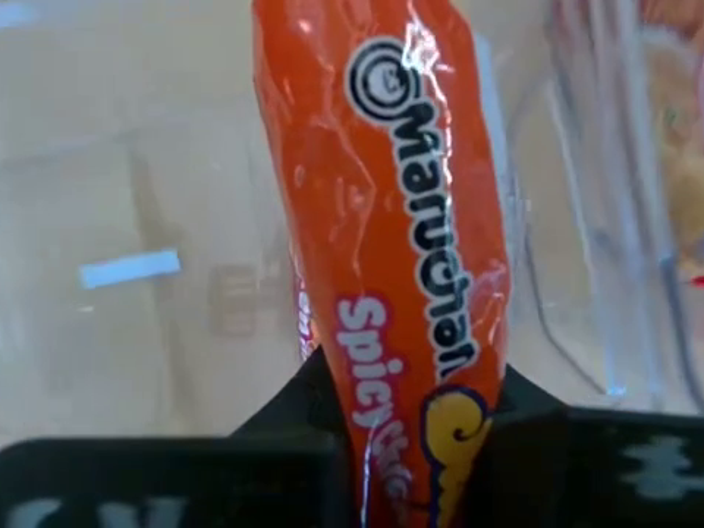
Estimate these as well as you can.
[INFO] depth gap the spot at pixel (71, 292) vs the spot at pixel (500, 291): 123 mm
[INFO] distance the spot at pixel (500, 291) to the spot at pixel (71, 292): 182 mm
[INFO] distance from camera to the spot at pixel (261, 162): 190 mm
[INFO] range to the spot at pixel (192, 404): 192 mm
